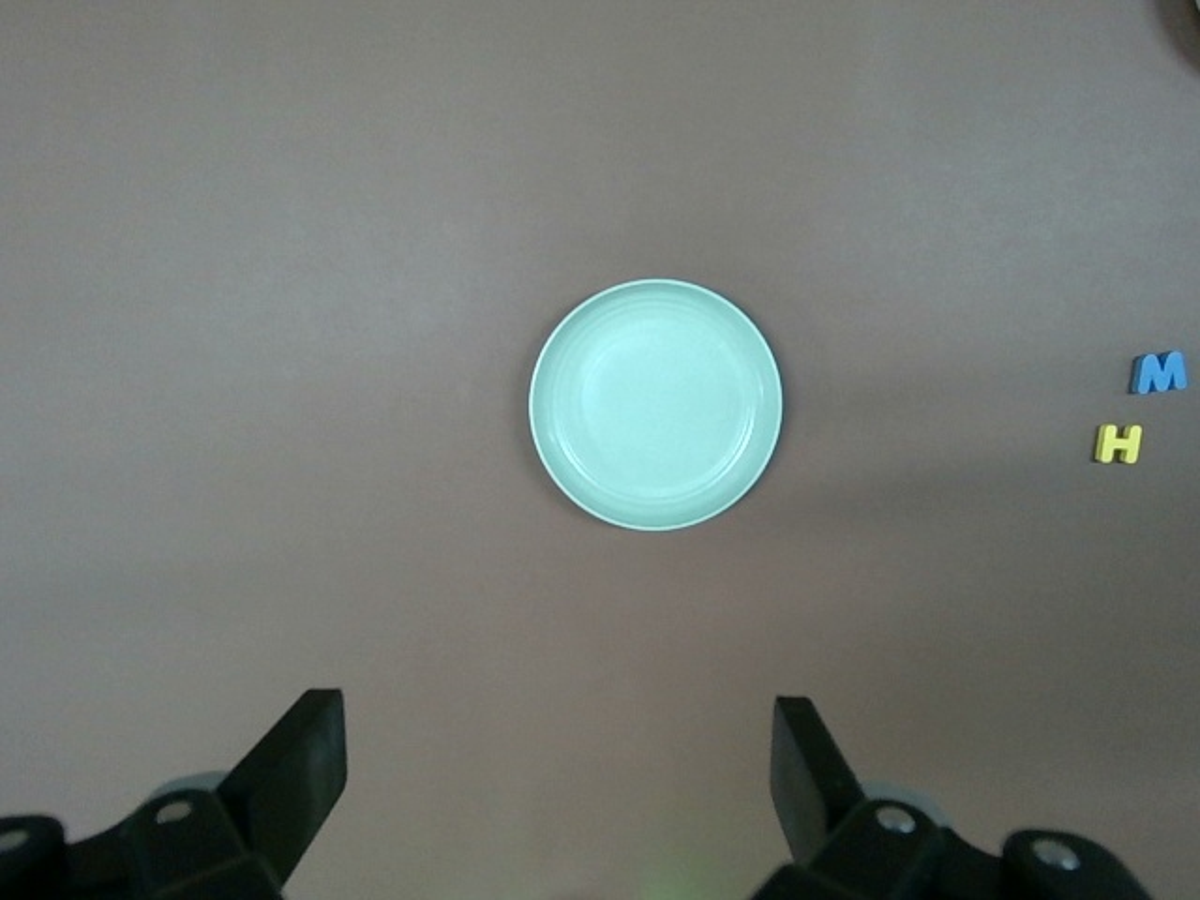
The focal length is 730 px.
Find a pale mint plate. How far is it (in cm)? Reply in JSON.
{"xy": [657, 394], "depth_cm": 59.3}
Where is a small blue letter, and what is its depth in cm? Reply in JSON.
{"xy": [1155, 370], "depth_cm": 58.8}
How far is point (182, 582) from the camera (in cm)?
63.1
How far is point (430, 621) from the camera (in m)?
0.634
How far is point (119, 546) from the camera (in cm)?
62.6
